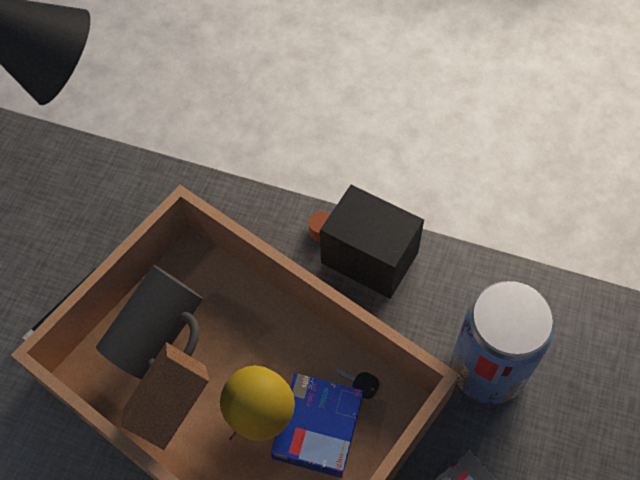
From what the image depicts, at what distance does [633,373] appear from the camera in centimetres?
88.4

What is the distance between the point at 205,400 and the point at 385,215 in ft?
0.929

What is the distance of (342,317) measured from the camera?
0.872 m

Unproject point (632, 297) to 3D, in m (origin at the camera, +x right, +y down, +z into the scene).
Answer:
(0.361, 0.066, 0.928)

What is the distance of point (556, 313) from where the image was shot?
36.21 inches

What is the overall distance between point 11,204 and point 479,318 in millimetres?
601

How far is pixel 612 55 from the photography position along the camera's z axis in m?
1.985

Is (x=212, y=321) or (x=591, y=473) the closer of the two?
(x=591, y=473)

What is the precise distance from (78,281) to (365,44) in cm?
126.0

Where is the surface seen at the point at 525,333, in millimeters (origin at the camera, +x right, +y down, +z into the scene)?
(194, 88, 756)

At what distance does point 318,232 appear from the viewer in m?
0.952

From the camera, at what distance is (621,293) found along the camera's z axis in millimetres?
930

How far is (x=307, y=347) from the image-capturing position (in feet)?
2.961

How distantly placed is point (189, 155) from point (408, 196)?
1.690ft

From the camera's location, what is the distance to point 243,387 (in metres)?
0.785

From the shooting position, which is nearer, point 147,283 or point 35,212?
point 147,283
